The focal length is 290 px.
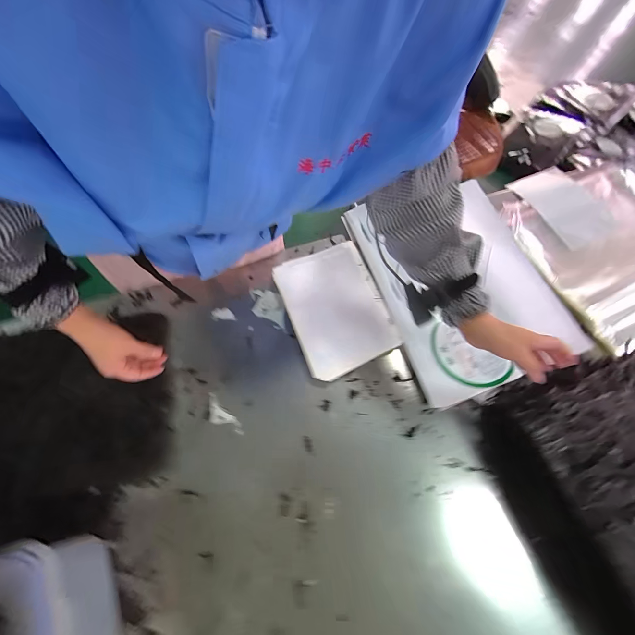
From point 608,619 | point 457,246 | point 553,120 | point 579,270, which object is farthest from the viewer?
point 553,120

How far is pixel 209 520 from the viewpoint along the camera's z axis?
0.490m

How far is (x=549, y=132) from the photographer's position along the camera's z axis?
1543 millimetres

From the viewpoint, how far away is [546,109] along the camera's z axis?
164.3 centimetres

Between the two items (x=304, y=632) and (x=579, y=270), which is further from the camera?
(x=579, y=270)

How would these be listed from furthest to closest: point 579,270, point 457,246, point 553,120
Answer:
point 553,120
point 579,270
point 457,246

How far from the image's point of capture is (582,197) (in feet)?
2.675

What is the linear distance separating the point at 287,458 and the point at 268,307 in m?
0.310

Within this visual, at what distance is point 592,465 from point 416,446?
24.9 cm

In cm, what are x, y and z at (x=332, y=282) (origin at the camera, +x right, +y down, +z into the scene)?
(3.4, -7.7, 64.7)

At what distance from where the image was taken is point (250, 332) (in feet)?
2.070

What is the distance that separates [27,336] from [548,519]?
98.5 cm

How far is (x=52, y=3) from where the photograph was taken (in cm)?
12.1

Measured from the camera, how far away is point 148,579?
0.463m

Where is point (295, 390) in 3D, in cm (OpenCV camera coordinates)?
(-4.4, 14.6, 58.1)

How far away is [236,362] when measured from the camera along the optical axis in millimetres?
604

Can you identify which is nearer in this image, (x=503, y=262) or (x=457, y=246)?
(x=457, y=246)

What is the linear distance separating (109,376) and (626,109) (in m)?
2.695

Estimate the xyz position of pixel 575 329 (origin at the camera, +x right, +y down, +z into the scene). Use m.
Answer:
(0.529, 0.025, 0.596)

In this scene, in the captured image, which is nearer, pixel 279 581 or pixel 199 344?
pixel 279 581

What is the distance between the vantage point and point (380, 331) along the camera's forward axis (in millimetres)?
606

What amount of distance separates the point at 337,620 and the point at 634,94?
279.9 centimetres

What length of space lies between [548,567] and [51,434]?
88.4cm
